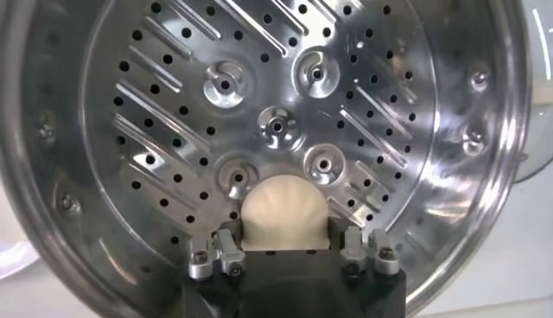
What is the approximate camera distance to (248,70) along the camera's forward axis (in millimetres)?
215

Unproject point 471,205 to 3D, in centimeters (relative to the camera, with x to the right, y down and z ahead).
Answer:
(13.6, 2.9, 19.9)

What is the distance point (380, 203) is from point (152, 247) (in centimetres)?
20.0

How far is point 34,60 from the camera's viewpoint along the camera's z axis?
142 mm

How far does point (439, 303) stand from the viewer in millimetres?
502

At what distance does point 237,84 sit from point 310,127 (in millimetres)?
68

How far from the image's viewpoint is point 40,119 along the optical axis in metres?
0.153

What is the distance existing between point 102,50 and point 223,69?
0.082 m

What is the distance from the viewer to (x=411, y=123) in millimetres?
248

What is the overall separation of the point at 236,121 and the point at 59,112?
0.113 m

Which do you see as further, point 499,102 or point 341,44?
point 341,44

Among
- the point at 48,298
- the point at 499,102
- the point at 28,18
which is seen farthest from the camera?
the point at 48,298

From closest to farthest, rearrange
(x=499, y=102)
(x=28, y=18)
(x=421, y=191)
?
(x=28, y=18), (x=499, y=102), (x=421, y=191)

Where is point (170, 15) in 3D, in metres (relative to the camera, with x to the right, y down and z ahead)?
(-0.075, -0.104, 0.197)

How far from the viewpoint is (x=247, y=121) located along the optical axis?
224 mm

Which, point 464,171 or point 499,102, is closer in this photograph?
point 499,102

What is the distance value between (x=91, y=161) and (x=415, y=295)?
0.247 metres

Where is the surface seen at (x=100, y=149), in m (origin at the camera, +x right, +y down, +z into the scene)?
(-0.129, -0.010, 0.206)

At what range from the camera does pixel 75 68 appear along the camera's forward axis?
0.601ft

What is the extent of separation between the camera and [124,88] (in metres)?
0.203

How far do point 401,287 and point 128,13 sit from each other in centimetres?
23.6

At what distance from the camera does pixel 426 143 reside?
0.824ft
